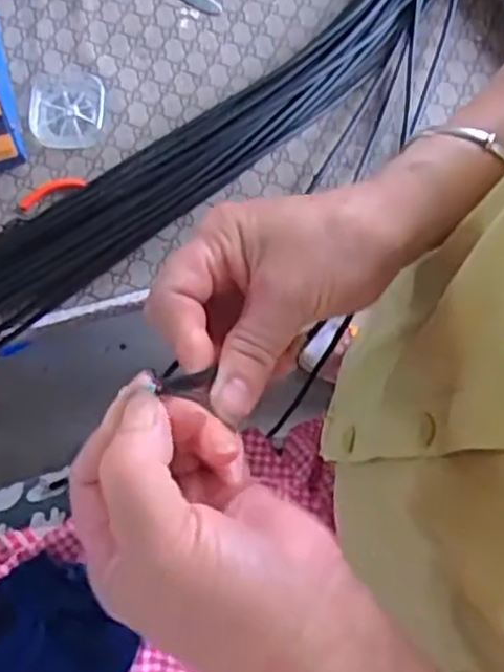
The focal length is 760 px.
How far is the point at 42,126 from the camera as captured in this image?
55.7cm

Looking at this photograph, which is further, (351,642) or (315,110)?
(315,110)

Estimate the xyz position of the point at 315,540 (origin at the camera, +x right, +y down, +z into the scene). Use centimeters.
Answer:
(2.1, 6.4, 27.0)

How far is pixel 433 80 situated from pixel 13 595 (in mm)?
499

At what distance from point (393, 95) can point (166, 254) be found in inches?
8.71

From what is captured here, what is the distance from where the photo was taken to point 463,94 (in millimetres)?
575

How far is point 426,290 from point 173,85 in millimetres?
305

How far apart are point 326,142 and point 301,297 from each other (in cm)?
30.4

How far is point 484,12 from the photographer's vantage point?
573mm

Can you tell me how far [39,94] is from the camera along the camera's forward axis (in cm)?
56.1

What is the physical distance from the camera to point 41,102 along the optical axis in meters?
0.559

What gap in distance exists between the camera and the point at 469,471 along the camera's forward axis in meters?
0.292

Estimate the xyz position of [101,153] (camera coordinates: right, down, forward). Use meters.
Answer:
(-0.116, -0.141, 0.563)

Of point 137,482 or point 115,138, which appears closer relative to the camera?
point 137,482

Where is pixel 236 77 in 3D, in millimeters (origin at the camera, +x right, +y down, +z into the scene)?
(-12, -206, 574)

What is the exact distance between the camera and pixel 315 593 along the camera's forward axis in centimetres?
25.3

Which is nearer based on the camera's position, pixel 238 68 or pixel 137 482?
pixel 137 482

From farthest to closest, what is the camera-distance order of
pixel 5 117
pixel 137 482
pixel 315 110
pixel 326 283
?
pixel 315 110, pixel 5 117, pixel 326 283, pixel 137 482

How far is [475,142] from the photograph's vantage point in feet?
1.069

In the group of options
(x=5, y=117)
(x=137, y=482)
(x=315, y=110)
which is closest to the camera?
(x=137, y=482)

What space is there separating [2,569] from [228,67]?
0.421 m

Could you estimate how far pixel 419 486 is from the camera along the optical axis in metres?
0.322

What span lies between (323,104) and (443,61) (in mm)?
104
